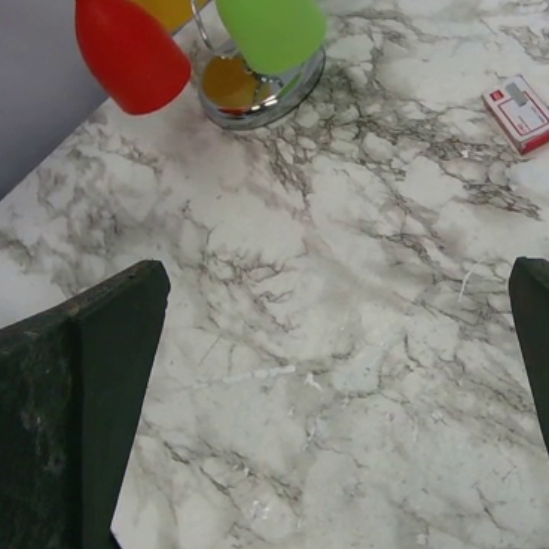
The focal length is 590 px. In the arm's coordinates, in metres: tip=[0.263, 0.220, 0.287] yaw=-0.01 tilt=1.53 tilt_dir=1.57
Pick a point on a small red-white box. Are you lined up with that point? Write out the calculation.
Small red-white box: pixel (525, 119)
Where the gripper would land if lowered straight down: (497, 478)
Offset right in the picture ≈ 0.066 m
Offset up in the picture ≈ 0.261 m
Picture right, in the arm's axes = (cos(yaw), sin(yaw)) = (cos(-0.01), sin(-0.01)) = (1.000, -0.010)
Picture up, in the arm's axes = (-sin(yaw), cos(yaw)) = (0.010, 1.000)
Move = offset right × picture right + offset up × picture up = 0.066 × (1.000, -0.010) + 0.261 × (0.010, 1.000) = (0.069, 0.260) m
New position = tip + move = (0.263, 0.220) + (0.069, 0.260) = (0.332, 0.480) m
Length of the move = √(0.069² + 0.260²) = 0.269 m
Lined up (within 0.02 m)? 0.269 ≥ 0.02, so no
